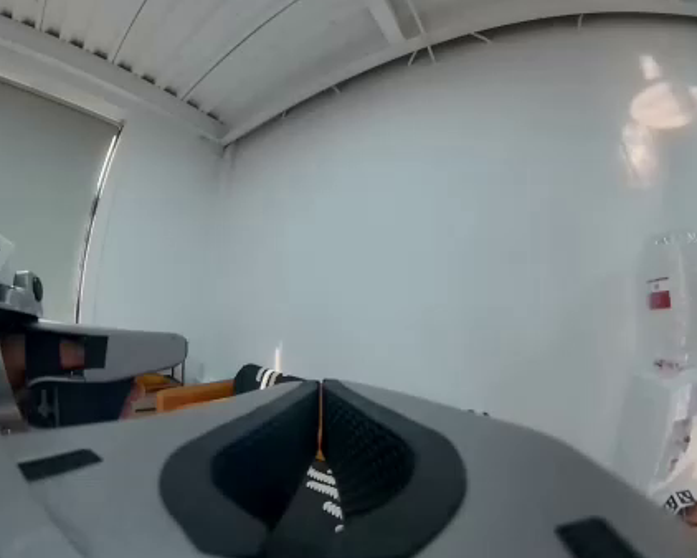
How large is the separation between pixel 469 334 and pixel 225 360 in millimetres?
1728

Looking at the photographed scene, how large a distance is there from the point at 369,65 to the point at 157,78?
173.0 centimetres

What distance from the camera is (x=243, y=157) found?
79.41 inches

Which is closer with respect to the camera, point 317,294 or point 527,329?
point 527,329

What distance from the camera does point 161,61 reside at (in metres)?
1.166

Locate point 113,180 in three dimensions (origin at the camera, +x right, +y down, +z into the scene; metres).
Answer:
(-1.734, -0.697, 1.284)

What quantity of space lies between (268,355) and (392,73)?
2.123 m

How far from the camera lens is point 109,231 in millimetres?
1304

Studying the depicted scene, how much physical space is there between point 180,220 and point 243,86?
1263 millimetres

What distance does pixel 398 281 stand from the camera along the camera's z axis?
1268 millimetres

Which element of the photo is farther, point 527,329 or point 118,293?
point 118,293

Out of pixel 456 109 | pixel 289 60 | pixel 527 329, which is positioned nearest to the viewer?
pixel 527 329

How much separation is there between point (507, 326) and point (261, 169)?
1.996 metres

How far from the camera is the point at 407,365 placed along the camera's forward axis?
1.205m

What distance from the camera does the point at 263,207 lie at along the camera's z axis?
1.796 m

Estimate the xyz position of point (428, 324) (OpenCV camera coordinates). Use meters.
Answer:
(0.381, 0.218, 1.180)

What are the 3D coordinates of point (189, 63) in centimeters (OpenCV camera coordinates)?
(-118.5, -163.6, 125.5)

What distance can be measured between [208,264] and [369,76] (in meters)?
2.029

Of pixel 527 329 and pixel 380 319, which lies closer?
pixel 527 329

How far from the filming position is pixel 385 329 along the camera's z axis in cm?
127.4

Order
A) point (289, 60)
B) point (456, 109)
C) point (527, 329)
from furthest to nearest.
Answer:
point (289, 60), point (456, 109), point (527, 329)

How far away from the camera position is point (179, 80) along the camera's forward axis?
54.43 inches

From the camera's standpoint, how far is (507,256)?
40.90 inches
